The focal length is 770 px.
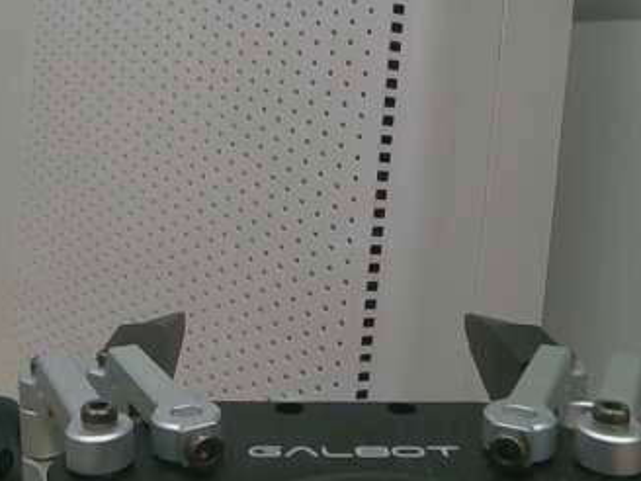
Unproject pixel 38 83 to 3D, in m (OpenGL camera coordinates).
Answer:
(-0.327, 0.182, -0.858)

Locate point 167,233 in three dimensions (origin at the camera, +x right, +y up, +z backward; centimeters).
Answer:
(-14.6, 0.7, -72.3)

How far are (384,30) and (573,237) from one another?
0.576 m

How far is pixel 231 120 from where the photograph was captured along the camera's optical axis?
2.176 ft

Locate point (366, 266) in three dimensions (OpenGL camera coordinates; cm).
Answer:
(3.4, -1.9, -58.4)

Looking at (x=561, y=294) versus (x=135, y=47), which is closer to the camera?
(x=135, y=47)

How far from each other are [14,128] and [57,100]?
0.180 meters

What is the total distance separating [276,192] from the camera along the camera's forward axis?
634 millimetres

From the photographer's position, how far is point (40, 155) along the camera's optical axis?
859mm

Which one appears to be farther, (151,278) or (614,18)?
(614,18)

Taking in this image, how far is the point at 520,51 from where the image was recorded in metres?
0.669

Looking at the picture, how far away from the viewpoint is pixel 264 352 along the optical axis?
650 mm

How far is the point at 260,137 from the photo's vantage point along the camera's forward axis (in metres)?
0.642

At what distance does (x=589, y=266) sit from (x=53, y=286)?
2.209 feet

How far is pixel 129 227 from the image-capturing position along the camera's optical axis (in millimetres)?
758

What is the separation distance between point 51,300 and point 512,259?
49.8 cm

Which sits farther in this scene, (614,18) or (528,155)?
(614,18)

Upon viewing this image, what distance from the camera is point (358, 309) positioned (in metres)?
0.589

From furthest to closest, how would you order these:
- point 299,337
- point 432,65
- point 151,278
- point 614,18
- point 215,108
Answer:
point 614,18
point 151,278
point 215,108
point 299,337
point 432,65

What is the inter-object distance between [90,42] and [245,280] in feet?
1.090

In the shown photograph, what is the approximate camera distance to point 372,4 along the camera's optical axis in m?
0.565

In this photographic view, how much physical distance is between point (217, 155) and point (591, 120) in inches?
22.16

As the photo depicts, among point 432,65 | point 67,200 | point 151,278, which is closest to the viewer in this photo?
point 432,65
